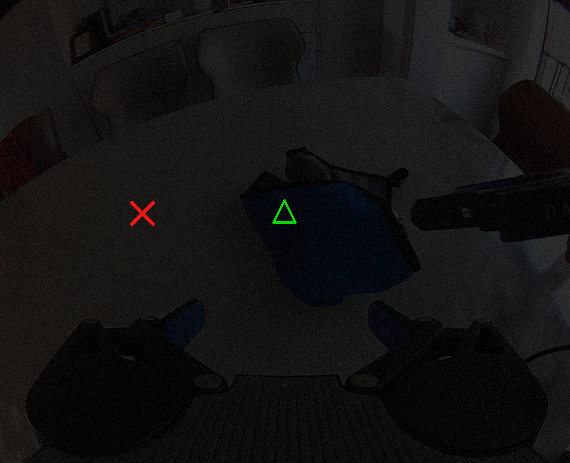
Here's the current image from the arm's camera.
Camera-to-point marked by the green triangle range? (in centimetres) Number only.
28.7

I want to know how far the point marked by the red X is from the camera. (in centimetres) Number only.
34.6

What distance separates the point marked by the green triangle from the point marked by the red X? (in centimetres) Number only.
21.5

